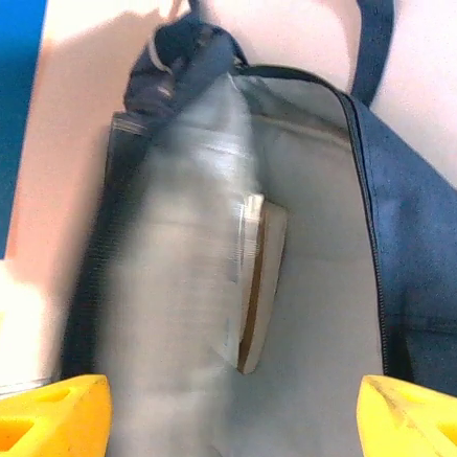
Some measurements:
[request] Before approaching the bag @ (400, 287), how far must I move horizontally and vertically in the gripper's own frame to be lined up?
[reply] Move 3.2 inches right and 1.3 inches down.
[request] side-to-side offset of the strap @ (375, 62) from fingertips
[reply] Should be 3.7 inches right.
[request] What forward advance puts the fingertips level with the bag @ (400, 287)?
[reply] 4.0 inches more.
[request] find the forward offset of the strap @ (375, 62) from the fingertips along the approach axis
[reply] About 9.0 inches along the axis.
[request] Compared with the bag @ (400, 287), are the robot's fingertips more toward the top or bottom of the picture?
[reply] The robot's fingertips are closer to the bottom edge than the bag @ (400, 287).
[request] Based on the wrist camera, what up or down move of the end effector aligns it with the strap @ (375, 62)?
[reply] You need 2.5 inches up.
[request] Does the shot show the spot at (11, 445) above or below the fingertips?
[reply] The spot at (11, 445) appears below the fingertips in the shot.
